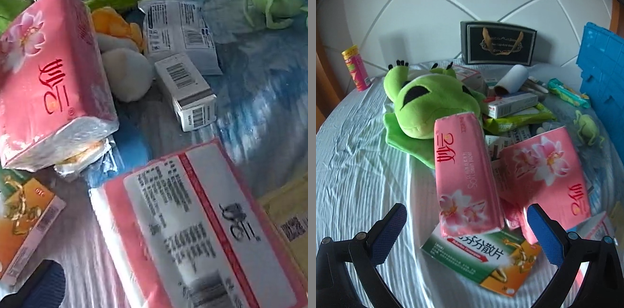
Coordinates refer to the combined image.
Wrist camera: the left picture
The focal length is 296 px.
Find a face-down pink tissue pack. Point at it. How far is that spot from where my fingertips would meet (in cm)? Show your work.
Where the fingertips would meet: at (187, 260), depth: about 12.9 cm
Face-down pink tissue pack: at (204, 247), depth: about 14.5 cm
Ahead = object depth - fingertip depth = 14.5 - 12.9 = 1.6 cm
Right of the fingertips: about 0.9 cm
Down from the fingertips: about -0.2 cm
Straight-line distance = sqrt(ahead^2 + right^2 + down^2) = sqrt(1.6^2 + 0.9^2 + (-0.2)^2) = 1.8 cm
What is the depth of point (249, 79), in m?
0.252
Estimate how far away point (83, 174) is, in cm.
22.0
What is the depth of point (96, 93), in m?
0.172
